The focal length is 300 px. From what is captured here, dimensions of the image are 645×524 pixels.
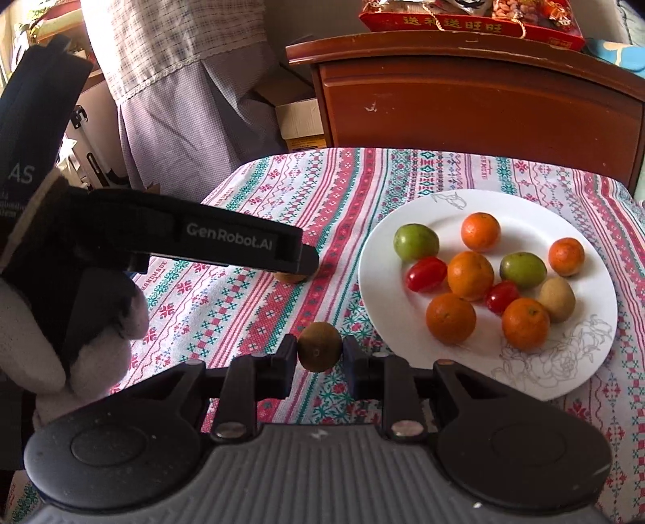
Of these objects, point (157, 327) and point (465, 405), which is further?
point (157, 327)

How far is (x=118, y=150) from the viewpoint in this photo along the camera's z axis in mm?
616

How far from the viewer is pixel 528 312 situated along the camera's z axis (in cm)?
13.9

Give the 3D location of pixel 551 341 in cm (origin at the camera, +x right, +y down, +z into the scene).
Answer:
(14.7, 4.5, 14.4)

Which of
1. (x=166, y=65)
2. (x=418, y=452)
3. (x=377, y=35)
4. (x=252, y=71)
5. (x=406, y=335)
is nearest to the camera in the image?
(x=418, y=452)

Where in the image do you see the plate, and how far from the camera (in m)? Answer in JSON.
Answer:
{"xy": [524, 210], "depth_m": 0.228}

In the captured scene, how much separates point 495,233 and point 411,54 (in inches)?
8.62

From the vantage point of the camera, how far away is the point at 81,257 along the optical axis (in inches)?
3.02

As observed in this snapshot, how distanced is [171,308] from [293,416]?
151 mm

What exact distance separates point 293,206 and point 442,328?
221 millimetres

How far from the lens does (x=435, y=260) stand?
19.3cm

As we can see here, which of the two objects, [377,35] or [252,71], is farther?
[252,71]

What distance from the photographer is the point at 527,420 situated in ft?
0.165

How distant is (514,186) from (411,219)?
147 millimetres

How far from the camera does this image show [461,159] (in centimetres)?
30.8

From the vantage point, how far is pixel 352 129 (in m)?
0.366

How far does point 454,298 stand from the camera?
159 millimetres

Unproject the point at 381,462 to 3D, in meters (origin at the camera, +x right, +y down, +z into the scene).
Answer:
(0.012, 0.036, 0.047)
